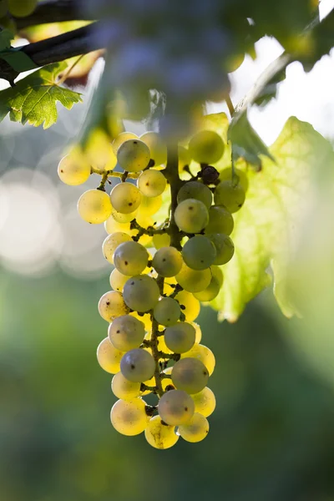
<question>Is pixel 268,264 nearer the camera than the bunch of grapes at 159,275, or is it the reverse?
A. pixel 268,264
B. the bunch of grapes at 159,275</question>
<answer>B.</answer>
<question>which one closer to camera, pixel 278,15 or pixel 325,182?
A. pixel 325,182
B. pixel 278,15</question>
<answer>B.</answer>
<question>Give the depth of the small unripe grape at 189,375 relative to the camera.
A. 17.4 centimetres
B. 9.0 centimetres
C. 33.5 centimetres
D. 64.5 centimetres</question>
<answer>C.</answer>
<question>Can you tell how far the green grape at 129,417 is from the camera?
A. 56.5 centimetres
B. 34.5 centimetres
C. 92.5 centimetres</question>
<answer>B.</answer>
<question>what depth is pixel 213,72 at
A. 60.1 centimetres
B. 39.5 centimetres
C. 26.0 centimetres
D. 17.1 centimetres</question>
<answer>C.</answer>
